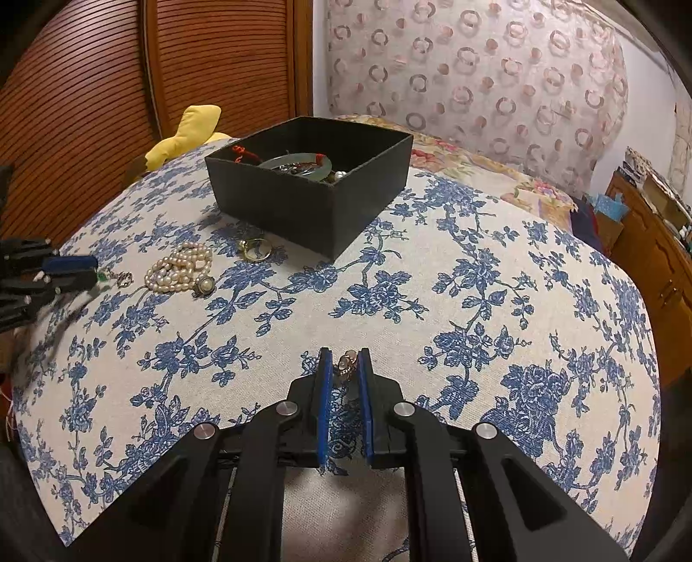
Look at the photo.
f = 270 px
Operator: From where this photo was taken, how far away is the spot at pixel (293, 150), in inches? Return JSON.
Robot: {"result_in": 10.1}
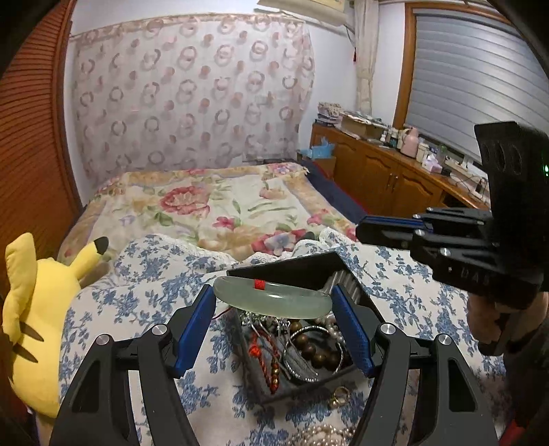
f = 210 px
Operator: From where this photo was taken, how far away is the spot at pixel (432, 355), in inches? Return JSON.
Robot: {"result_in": 2.1}
